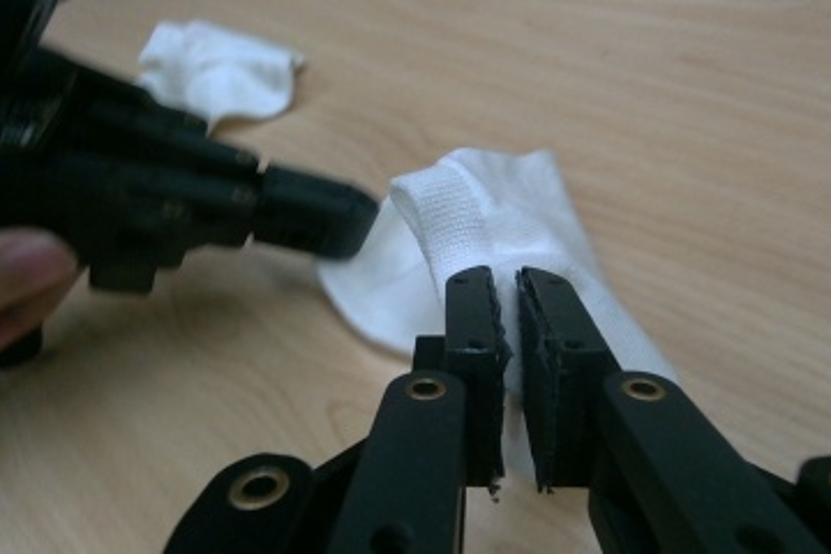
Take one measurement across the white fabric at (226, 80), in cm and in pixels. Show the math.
Actual span ≈ 8.5 cm
Opposite edges: (141, 52), (290, 101)
Span in the image = sqrt((290 - 141)^2 + (101 - 52)^2) = 157 px
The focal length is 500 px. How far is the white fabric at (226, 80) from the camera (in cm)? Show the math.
Depth = focal length * actual span / span in the image = 500 * 8.5 / 157 = 27.1 cm
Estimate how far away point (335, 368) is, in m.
0.169
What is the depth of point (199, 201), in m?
0.150
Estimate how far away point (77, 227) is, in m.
0.137
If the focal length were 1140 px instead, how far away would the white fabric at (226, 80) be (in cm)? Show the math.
Depth = focal length * actual span / span in the image = 1140 * 8.5 / 157 = 61.7 cm
